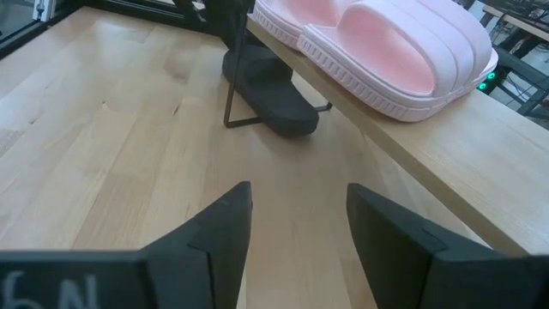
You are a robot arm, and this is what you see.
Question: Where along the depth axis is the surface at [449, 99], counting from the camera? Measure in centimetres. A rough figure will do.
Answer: About 21cm.

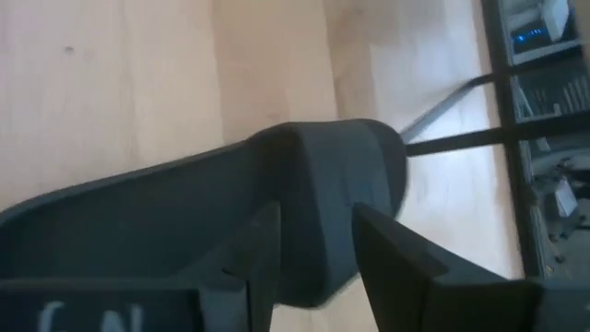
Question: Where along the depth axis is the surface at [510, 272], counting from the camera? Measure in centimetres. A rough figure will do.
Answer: About 35cm.

